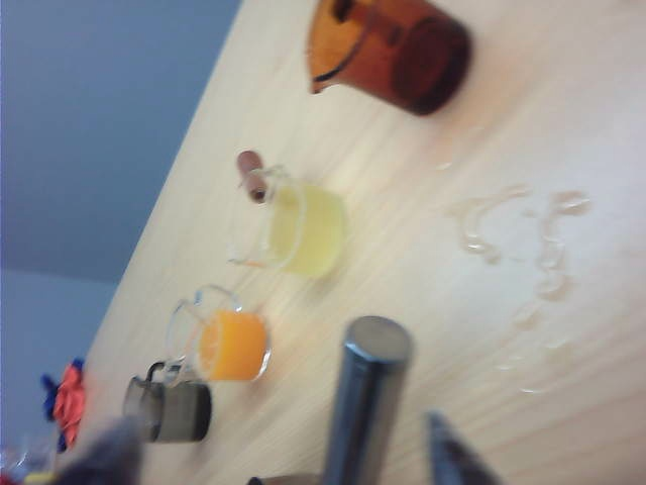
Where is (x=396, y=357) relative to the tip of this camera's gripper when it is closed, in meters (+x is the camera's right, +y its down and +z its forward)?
(0.025, -0.009, 0.017)

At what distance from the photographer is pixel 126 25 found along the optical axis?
1512mm

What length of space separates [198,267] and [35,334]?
2035mm

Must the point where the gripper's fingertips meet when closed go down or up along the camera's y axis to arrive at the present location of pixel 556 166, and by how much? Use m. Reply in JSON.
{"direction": "up", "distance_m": 0.065}

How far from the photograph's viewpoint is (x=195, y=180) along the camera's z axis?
1.934 ft

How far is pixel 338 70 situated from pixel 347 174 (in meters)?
0.098

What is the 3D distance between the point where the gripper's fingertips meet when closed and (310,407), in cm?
19.0

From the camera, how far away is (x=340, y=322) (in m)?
0.267

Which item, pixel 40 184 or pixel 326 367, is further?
pixel 40 184

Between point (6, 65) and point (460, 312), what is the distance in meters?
1.817

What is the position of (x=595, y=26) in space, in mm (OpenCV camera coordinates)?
(98, -79, 170)

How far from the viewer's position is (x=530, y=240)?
0.574 ft

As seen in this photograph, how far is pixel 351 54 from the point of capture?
19.3 centimetres

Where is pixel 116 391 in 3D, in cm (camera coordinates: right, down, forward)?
(-33.9, 24.0, 73.8)

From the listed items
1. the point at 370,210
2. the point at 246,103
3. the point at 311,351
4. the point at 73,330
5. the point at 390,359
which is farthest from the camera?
the point at 73,330

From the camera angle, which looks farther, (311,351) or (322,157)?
(322,157)

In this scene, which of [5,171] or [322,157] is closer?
[322,157]

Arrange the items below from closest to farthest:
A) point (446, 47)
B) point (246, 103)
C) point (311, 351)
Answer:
point (446, 47) < point (311, 351) < point (246, 103)

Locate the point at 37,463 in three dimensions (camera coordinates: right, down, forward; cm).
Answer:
(-71.3, 54.4, 112.2)

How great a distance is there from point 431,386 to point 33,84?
1.827 meters

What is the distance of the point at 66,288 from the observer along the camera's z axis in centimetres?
232.9

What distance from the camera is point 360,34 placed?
0.188m

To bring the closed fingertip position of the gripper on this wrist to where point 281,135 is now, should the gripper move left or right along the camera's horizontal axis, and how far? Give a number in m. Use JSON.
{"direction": "left", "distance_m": 0.032}

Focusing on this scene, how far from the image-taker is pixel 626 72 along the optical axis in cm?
15.7

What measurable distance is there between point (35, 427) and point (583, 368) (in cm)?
228.6

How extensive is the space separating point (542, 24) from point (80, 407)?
110.8 centimetres

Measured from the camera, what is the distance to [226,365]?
315 millimetres
